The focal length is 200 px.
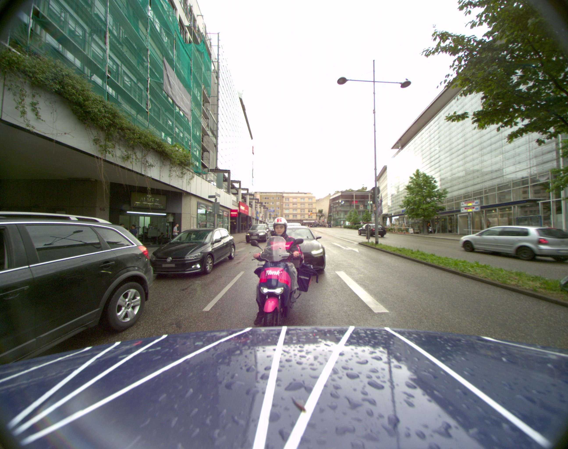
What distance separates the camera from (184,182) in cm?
1375

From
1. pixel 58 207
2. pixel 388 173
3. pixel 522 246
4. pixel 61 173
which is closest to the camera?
pixel 522 246

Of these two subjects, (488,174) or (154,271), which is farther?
(488,174)

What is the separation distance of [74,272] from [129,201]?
40.1 ft

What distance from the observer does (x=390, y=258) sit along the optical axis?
28.9 feet

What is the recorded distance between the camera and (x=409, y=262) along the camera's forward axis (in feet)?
25.5

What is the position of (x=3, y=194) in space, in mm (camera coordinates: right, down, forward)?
(-15629, -1784, 11052)

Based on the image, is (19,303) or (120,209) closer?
(19,303)

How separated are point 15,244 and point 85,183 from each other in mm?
12729

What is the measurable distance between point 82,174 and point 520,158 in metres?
38.1

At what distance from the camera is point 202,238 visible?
873 cm

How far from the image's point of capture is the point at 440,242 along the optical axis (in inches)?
685

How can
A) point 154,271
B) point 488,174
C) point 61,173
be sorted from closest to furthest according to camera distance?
point 154,271 < point 61,173 < point 488,174

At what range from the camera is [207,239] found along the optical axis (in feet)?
28.9

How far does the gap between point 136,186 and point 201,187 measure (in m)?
4.71

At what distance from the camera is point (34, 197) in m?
11.1

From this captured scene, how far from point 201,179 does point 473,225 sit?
37.6 metres

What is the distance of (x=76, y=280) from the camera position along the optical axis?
2413 millimetres

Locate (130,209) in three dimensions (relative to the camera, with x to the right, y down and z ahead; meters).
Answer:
(-9.56, -1.06, 12.33)

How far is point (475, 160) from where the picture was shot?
28.0m

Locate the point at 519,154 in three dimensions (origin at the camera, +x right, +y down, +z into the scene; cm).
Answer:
(2577, -795, 2190)

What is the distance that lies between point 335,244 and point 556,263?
9.83 metres
